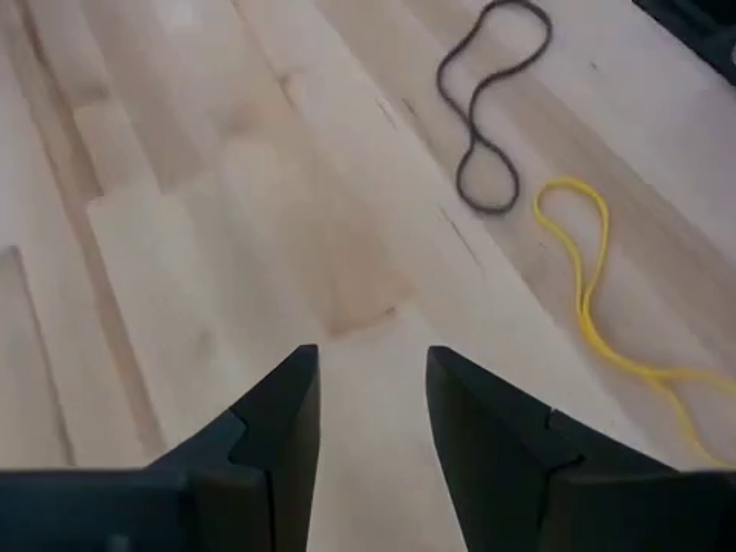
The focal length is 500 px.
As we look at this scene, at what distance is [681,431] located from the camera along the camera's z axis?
20.0 centimetres

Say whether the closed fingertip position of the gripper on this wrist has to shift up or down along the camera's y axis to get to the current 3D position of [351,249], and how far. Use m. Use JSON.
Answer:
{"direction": "up", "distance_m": 0.033}

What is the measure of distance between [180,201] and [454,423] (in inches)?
8.75

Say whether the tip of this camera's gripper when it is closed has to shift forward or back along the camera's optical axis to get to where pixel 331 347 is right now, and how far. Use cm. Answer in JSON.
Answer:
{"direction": "forward", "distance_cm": 11.7}

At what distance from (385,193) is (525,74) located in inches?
3.94

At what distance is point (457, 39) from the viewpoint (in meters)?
0.283

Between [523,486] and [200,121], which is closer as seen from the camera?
[523,486]

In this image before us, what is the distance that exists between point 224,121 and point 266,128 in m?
0.026

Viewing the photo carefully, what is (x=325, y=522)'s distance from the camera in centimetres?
20.0

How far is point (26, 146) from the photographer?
0.958 feet

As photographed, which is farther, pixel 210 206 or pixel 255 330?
pixel 210 206

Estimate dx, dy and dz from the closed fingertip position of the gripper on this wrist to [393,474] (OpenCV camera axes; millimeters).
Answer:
(9, 61, 94)

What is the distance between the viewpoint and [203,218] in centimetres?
25.9

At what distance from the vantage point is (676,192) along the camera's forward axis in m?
0.236

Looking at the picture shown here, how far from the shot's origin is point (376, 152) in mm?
262

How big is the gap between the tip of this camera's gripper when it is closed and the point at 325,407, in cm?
11.6

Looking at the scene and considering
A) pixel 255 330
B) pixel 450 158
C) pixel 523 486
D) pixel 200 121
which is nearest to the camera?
pixel 523 486

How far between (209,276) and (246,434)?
7.62 inches

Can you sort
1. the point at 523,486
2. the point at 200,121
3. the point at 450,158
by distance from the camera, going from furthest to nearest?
the point at 200,121 → the point at 450,158 → the point at 523,486

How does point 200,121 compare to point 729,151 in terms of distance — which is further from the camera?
point 200,121

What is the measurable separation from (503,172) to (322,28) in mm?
144

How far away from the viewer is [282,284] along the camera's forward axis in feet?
0.789

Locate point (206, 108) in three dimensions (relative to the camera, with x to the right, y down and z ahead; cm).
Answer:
(-9.6, -9.9, 28.6)

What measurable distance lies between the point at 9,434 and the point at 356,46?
0.277 metres

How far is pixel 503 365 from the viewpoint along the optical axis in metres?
0.216

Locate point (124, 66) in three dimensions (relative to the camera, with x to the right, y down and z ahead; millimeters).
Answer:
(-156, -134, 306)

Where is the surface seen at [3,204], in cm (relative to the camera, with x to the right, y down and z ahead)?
(-21.7, -4.3, 27.8)
